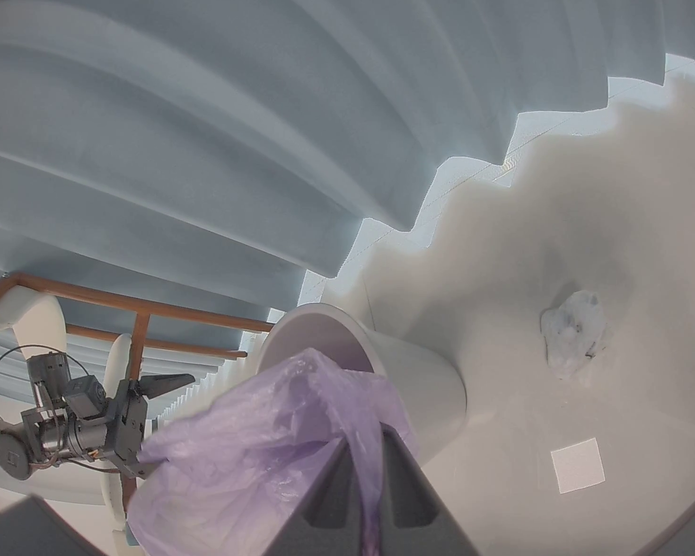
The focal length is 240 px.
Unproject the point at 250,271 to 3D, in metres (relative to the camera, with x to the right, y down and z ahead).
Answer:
(-0.239, -0.019, 0.595)

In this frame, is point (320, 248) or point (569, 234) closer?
point (569, 234)

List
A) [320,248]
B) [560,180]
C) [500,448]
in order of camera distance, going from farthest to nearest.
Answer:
[320,248], [560,180], [500,448]

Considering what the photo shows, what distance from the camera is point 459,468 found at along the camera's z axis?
0.29m

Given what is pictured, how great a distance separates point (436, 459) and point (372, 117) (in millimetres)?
553

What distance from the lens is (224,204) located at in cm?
39.5

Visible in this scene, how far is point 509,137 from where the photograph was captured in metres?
0.35

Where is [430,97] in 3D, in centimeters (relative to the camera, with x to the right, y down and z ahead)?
(12.0, -28.2, 32.5)

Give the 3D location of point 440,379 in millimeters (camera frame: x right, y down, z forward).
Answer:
(117, 128, 281)

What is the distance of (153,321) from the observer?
24.75 inches

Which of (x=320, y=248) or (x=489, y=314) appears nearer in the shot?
(x=489, y=314)

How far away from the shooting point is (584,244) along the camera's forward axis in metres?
0.27

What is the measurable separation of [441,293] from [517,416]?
241mm

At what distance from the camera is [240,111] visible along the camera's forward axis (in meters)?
0.26

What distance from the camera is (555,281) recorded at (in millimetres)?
286

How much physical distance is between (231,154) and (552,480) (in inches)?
26.93

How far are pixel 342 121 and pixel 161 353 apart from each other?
37.34 inches

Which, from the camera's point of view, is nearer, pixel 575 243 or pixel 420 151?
pixel 575 243

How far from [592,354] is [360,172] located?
0.38 meters

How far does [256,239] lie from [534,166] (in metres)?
0.53

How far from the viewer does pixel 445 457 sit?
31.4 cm

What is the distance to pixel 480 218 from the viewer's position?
40.6 centimetres

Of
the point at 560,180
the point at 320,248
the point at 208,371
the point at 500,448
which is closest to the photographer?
the point at 500,448
